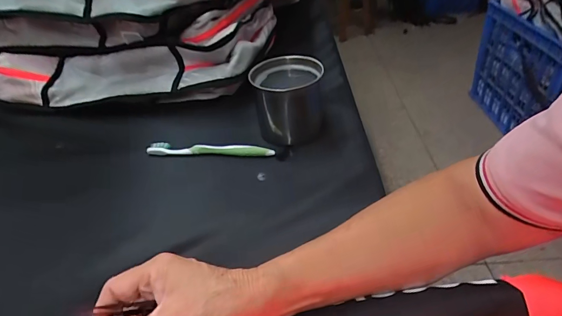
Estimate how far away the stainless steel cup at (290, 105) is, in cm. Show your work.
Edges: (286, 55), (286, 145)
Actual span across the line of sight ≈ 13.3 cm
Apparent span = 145 - 55 = 90 px
Focal length ≈ 370 px
Depth = focal length * actual span / apparent span = 370 * 13.3 / 90 = 54.7 cm
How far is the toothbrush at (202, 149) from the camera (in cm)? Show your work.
Edges: (146, 148), (274, 150)
Actual span across the line of sight ≈ 18.4 cm
Apparent span = sqrt((274 - 146)^2 + (150 - 148)^2) = 128 px
Depth = focal length * actual span / apparent span = 370 * 18.4 / 128 = 53.2 cm
